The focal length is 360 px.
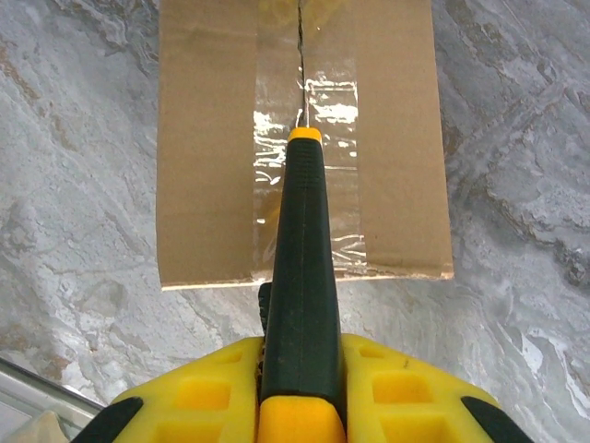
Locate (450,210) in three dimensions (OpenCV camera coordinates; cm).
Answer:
(15.1, -1.1, 35.1)

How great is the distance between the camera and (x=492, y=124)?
373 millimetres

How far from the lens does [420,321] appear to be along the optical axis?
333 millimetres

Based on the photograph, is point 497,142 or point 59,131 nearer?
point 59,131

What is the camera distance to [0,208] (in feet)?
0.94

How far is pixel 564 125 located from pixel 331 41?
357 millimetres

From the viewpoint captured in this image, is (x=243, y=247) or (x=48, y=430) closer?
(x=243, y=247)

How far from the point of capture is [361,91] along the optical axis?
0.16m

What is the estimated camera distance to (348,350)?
0.255 ft

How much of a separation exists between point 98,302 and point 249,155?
21.6 cm

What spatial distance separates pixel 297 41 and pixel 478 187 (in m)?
0.28

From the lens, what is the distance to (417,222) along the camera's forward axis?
157 millimetres

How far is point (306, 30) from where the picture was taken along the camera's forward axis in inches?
6.37

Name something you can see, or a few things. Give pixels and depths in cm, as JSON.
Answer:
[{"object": "thin blade", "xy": [300, 114], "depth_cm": 15.8}, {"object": "black utility knife", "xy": [303, 250], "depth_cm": 8.4}]

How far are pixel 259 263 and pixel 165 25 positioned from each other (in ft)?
0.37

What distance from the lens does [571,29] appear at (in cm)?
40.5

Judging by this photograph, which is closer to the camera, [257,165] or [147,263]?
[257,165]

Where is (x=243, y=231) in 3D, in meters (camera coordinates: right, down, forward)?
(-0.022, 0.004, 0.152)
